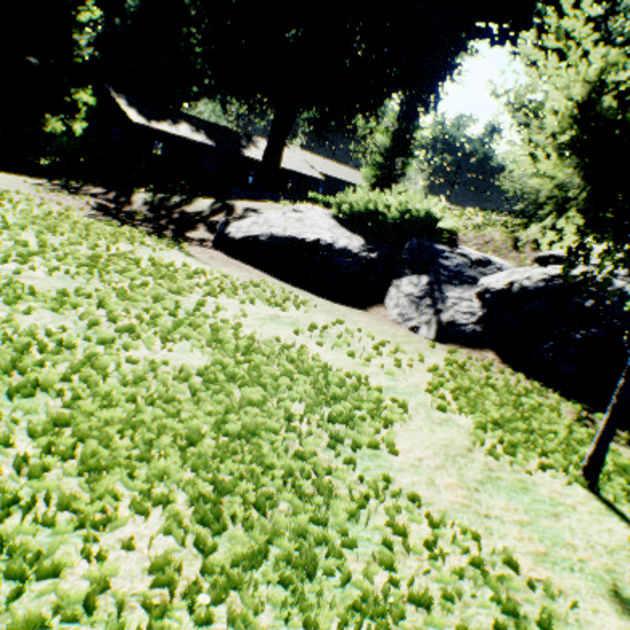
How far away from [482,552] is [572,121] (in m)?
3.09

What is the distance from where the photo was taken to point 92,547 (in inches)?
96.1

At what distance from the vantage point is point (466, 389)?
603 centimetres

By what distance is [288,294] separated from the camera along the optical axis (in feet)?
27.5

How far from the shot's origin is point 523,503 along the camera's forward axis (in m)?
3.92

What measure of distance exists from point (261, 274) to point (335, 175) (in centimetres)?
5949

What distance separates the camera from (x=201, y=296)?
22.4 ft

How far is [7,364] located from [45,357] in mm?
315

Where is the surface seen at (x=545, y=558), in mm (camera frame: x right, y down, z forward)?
(1448, 1511, 3328)

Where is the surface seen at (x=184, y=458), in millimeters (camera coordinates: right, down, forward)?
(-780, 844, 3180)

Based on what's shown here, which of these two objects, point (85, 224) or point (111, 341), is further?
point (85, 224)

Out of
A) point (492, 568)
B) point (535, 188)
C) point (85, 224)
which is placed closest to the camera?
point (492, 568)

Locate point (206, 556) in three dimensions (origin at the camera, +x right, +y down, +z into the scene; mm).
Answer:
(-511, 1132, 2558)

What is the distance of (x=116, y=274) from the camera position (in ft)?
22.3

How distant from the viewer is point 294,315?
23.9 feet

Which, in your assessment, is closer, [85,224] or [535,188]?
[535,188]

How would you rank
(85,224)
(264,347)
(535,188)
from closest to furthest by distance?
1. (535,188)
2. (264,347)
3. (85,224)

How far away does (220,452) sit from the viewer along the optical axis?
10.9 ft

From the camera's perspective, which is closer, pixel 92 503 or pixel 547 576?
pixel 92 503

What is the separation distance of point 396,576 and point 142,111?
44896 millimetres

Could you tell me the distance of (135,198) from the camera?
13117 mm

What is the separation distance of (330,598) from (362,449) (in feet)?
5.13

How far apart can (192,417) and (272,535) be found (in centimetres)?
117
